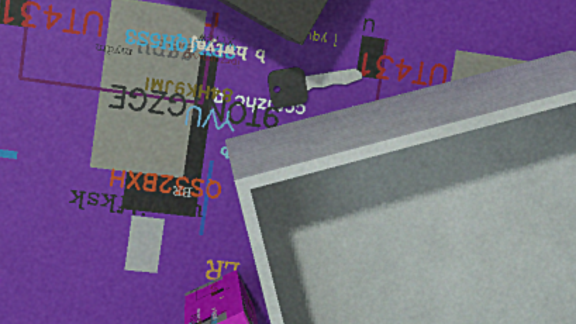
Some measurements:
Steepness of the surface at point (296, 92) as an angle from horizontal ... 0°
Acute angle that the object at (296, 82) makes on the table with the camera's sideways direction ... 8°
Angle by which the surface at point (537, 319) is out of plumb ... 90°
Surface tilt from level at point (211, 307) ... 90°
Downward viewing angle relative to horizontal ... 76°
